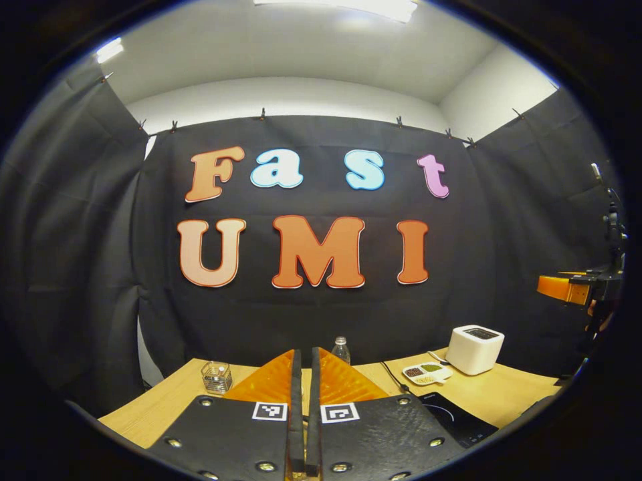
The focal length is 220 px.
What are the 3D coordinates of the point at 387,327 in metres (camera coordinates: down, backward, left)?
(0.380, -0.734, -0.266)

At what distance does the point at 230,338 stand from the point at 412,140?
1.325 metres

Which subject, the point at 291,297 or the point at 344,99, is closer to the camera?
the point at 291,297

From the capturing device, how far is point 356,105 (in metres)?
1.156

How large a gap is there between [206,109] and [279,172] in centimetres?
92.0

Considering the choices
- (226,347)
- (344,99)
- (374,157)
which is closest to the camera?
(226,347)

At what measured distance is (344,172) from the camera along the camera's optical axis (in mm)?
823

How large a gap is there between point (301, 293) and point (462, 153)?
3.919 ft

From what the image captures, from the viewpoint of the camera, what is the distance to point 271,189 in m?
0.794

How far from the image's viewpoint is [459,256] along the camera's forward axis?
80.8 cm

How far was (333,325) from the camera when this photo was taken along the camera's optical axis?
28.76 inches

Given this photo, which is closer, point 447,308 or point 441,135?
point 447,308

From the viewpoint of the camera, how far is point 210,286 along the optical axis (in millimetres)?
732

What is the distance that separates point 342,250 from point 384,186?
1.156 ft

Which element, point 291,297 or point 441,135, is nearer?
point 291,297

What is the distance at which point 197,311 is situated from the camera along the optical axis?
0.715 metres

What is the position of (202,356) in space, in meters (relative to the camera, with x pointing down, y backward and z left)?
(0.593, -0.700, 0.515)

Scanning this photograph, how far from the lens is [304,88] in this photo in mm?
1126

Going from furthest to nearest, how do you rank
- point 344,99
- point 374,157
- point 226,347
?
point 344,99, point 374,157, point 226,347

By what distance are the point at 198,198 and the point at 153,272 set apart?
43.3cm

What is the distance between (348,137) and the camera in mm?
860

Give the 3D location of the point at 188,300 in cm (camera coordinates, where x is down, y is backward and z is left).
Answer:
(28.6, -71.7, 54.1)

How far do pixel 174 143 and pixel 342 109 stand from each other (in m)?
1.035
